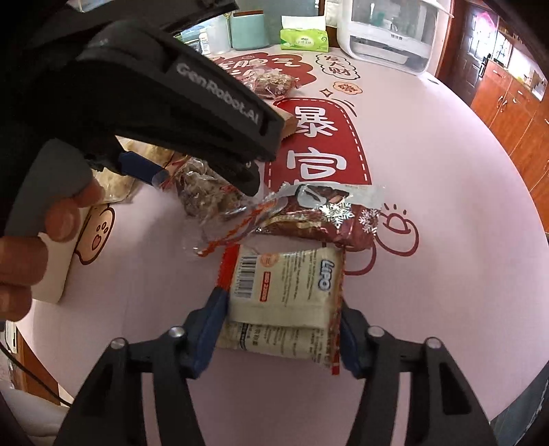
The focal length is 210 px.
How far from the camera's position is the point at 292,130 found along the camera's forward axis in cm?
19.3

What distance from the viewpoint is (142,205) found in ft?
0.546

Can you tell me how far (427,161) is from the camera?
0.596 feet

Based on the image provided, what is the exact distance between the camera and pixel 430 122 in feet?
0.739

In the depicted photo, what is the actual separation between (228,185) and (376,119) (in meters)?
0.215

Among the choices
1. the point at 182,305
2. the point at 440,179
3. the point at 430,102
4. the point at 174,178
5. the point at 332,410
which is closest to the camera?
the point at 332,410

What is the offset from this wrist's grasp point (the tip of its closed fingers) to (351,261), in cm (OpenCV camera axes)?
(5.1, -1.9, 0.6)

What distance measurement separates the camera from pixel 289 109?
225 millimetres

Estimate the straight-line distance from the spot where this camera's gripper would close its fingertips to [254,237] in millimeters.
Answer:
42

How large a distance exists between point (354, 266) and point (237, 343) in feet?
0.288

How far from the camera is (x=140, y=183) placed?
180mm

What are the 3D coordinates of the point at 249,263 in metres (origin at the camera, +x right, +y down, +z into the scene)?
(-0.014, 0.015, 0.112)

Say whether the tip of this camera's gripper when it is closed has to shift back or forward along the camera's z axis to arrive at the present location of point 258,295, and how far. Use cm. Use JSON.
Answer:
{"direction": "back", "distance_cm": 2.7}

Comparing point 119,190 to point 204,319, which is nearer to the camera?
point 204,319

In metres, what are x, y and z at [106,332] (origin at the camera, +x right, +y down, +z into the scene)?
(-0.133, 0.076, 0.113)

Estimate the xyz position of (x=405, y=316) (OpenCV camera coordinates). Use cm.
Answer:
(8.7, 5.4, 11.4)

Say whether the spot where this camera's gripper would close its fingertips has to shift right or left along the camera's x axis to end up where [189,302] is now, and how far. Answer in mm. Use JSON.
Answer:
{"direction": "left", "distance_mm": 58}

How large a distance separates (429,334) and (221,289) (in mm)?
142

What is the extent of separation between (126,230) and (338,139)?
0.736 feet

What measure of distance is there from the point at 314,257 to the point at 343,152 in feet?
0.429

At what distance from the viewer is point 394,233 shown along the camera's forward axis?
0.468 ft

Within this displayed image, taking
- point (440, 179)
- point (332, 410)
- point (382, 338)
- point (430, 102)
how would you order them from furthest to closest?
1. point (430, 102)
2. point (440, 179)
3. point (332, 410)
4. point (382, 338)

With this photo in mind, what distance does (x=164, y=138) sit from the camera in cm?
7.5

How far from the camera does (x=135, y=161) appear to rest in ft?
0.419

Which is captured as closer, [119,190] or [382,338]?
[382,338]

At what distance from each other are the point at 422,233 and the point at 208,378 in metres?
0.188

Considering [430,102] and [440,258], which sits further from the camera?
[430,102]
